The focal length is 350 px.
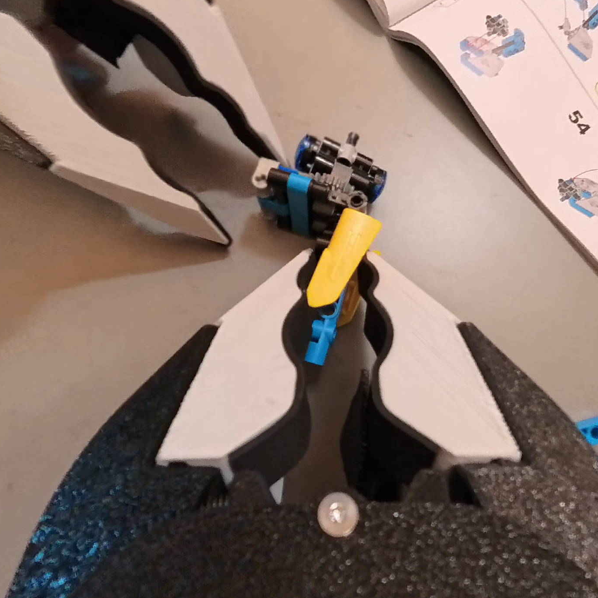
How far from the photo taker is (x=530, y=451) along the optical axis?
5.9cm

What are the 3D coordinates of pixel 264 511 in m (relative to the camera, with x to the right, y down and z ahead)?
(-0.005, 0.031, 0.054)

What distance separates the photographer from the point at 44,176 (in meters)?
0.184

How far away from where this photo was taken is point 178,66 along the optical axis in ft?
0.445

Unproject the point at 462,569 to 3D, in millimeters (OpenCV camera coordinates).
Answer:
(22, 35, 44)

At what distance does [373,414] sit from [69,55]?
232mm

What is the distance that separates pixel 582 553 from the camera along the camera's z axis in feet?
0.153

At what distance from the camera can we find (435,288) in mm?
157

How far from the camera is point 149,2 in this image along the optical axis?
4.65 inches

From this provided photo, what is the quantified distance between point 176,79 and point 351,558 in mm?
184

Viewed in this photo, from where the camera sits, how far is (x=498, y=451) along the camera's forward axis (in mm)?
60

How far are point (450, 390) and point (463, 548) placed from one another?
32 mm

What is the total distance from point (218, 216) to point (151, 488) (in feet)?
0.431

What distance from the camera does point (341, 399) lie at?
0.500ft

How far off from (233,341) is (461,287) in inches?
4.48

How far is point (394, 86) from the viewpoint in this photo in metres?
0.177

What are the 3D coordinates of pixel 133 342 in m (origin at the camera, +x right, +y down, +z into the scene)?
(-0.071, 0.019, 0.166)
